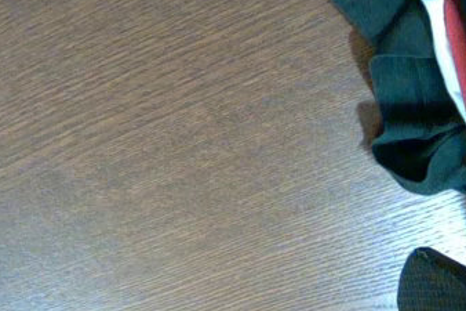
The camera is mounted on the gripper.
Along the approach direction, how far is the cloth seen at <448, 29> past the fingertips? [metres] Roughly 0.143 m.
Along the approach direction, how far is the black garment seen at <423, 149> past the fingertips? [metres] Roughly 0.136 m.
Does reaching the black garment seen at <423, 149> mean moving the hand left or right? From what I can see, right.
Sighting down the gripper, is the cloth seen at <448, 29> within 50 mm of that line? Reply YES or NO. NO
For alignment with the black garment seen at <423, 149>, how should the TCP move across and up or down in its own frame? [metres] Move the gripper 0.123 m to the right and 0.050 m down.
